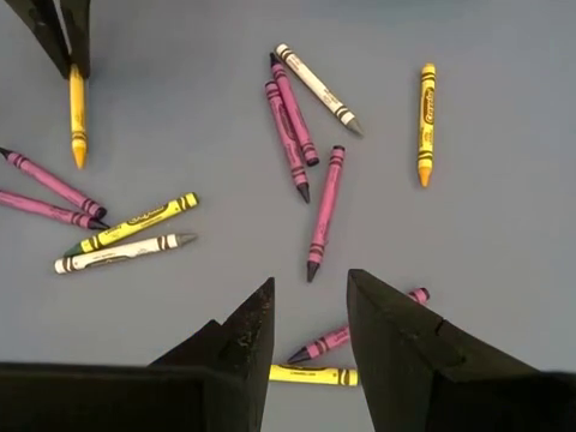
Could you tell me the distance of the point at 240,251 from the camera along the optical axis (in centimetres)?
24.6

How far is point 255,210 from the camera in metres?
0.253

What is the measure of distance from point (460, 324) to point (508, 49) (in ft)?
0.672

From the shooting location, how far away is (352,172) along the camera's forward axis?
0.864 ft

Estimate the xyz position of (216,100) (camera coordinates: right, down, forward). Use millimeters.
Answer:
(-51, -83, 275)

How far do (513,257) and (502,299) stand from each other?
2.8 centimetres

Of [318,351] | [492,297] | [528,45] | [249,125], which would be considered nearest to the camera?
[318,351]

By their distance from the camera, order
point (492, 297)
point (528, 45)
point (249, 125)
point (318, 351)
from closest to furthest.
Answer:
point (318, 351) → point (492, 297) → point (249, 125) → point (528, 45)

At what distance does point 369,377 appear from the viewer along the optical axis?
87mm

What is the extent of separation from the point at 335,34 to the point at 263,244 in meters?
0.169

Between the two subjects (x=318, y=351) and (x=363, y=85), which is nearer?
(x=318, y=351)

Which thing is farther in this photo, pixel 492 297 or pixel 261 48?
pixel 261 48

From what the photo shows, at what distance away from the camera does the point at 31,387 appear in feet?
0.110

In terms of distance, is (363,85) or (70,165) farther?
(363,85)

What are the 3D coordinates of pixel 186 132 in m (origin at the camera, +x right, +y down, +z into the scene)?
(-0.071, -0.058, 0.268)

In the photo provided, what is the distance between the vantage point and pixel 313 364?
228 mm

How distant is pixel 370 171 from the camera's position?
26.4cm

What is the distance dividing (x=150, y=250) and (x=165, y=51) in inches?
6.02

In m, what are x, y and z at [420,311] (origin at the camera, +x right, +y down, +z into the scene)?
(0.027, 0.019, 0.079)

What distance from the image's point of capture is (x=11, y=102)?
27.0 cm

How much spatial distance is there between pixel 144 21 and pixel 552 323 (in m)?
0.348

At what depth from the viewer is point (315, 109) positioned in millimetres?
276

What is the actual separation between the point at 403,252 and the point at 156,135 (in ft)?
0.602
